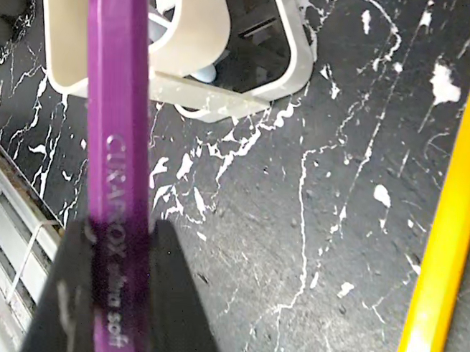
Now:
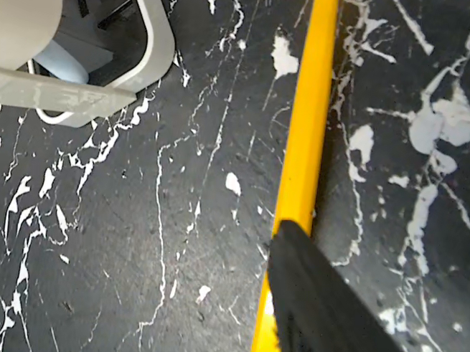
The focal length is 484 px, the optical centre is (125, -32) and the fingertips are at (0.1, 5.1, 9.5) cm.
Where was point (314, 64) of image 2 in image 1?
out of view
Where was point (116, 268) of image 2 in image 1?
[255, 253]
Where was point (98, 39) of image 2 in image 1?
[236, 45]
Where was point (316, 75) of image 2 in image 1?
out of view
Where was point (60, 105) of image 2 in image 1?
[200, 104]
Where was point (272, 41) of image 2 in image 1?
[432, 69]
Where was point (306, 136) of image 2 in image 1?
out of view
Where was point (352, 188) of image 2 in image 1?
out of view
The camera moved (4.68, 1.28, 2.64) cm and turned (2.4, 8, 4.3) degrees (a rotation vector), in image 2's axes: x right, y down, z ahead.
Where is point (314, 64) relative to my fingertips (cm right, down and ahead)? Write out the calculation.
In image 1: out of view, so can't triangulate
Estimated depth ~ 17.8 cm
Right of the camera ~ 7.0 cm
Down from the camera ~ 3.3 cm
Offset = (right, down, depth) - fingertips = (7.0, 3.3, 17.8) - (0.1, 5.1, 9.5) = (6.9, -1.8, 8.3) cm
Between the fingers? no
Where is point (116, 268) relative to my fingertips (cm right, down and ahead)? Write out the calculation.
In image 1: (255, 253)
Lens distortion: small
With the camera's turn undone = (255, 253) rotated by (-2.4, -8, -4.3) degrees = (209, 264)
Shift in x = 209 - 116 = 93 px
Pixels from centre = 209 - 125 = 84 px
Depth = (focal length * move right - pixels from centre * move ahead) / shift = (484 * 4.68 - 84 * 2.64) / 93 = (2265.12 - 221.76) / 93 = 2043.36 / 93 = 22.0 cm
Right of the camera ~ -0.4 cm
Down from the camera ~ 12.7 cm
Offset = (right, down, depth) - fingertips = (-0.4, 12.7, 22.0) - (0.1, 5.1, 9.5) = (-0.5, 7.6, 12.5) cm
Between the fingers? no
